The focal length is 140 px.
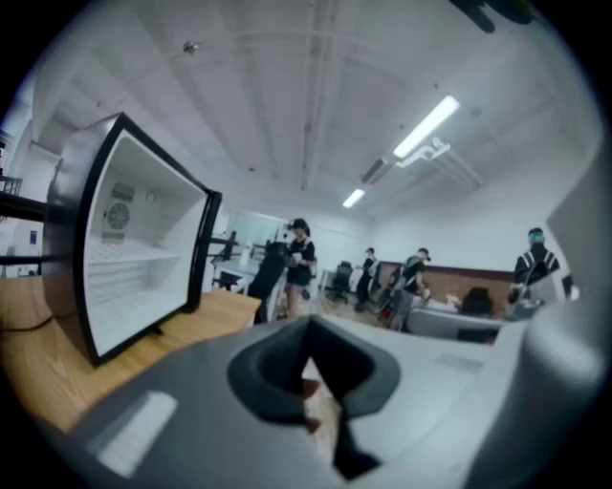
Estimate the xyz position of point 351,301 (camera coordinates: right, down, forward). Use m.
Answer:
(1.223, 1.567, 3.796)

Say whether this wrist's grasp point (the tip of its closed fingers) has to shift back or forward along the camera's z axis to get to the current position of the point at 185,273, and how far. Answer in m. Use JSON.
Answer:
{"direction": "forward", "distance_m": 0.313}

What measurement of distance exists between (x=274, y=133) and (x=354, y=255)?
4.311 m

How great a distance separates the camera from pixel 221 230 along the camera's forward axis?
4.480m

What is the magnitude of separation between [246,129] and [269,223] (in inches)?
114.52

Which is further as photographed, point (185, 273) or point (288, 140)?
point (288, 140)

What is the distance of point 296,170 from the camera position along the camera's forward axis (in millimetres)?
4051

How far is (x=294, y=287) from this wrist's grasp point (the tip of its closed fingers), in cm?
180.3

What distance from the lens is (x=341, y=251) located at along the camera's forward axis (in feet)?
15.940

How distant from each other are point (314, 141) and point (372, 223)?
3717 mm

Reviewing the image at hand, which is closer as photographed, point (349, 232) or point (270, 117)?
point (270, 117)

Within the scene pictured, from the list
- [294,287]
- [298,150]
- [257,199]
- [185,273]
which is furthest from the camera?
[257,199]

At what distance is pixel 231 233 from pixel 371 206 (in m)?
5.047

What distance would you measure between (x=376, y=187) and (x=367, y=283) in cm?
265.3

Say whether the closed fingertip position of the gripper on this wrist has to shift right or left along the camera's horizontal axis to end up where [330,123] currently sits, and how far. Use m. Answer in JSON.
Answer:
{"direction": "right", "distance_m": 0.404}

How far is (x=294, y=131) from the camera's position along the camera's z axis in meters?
2.548

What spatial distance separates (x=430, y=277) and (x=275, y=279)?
297.8 cm

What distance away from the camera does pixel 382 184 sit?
3.408m

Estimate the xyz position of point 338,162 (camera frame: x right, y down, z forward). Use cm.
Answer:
(75.4, -207.9, 326.2)

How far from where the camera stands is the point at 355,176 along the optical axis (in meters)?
3.595

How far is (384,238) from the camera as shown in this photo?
14.215 feet

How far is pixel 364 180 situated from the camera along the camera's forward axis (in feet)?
9.087

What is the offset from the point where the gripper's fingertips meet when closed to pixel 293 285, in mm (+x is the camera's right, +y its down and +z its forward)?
(-201, 465, 1729)

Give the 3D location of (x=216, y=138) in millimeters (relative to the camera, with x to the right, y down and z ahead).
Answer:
(-2322, -2729, 2794)

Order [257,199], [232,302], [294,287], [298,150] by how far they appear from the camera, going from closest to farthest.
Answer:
[232,302]
[294,287]
[298,150]
[257,199]

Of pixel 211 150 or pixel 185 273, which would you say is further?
pixel 211 150

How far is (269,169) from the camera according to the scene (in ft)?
13.806
